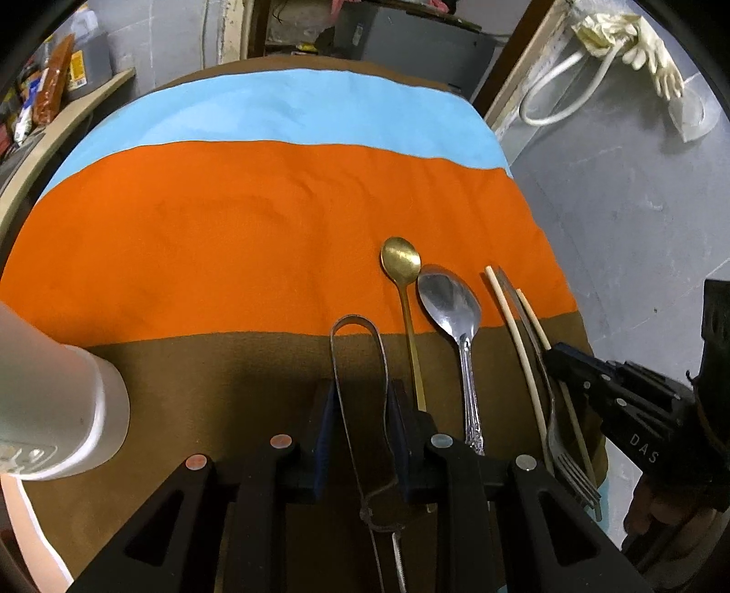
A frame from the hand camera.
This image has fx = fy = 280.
Need depth of the spoons at pixel (450, 300) from the camera. -> 15.2 cm
Depth reading at the surface at (444, 284)? -> 15.8 cm
The surface at (274, 404) or the surface at (488, 469), which one's closer? -> the surface at (488, 469)
